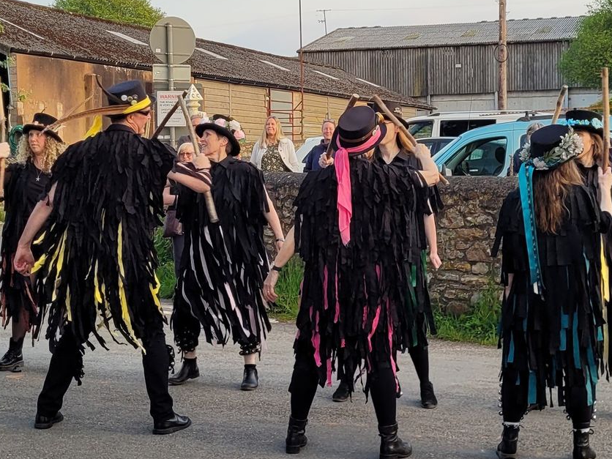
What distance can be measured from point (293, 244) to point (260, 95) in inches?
1350

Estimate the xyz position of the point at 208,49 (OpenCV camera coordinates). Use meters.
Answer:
(-4.19, -7.73, 43.03)

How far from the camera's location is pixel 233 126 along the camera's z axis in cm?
799

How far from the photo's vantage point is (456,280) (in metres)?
9.30

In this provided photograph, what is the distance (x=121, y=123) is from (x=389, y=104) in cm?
222

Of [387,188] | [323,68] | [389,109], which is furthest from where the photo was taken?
[323,68]

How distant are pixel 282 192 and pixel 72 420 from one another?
4.98 meters

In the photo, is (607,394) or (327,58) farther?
(327,58)

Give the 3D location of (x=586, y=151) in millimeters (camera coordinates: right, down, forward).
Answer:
(1522, -421, 5542)

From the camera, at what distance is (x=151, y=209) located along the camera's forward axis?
250 inches

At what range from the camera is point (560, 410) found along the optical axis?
6.26 meters

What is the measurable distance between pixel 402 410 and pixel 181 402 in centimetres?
142

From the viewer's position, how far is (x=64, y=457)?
5199 millimetres

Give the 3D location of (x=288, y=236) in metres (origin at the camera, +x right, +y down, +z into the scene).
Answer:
(-0.09, 0.04, 5.44)

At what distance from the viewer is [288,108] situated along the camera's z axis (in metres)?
41.7

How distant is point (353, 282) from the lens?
5.22 meters

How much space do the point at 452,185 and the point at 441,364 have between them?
2.12m

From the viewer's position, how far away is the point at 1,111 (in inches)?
267

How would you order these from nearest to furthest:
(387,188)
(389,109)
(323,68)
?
(387,188) → (389,109) → (323,68)

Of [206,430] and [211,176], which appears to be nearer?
[206,430]

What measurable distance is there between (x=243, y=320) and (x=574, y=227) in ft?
8.52

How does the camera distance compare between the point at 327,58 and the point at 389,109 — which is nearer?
the point at 389,109

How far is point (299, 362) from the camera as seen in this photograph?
5.37 metres
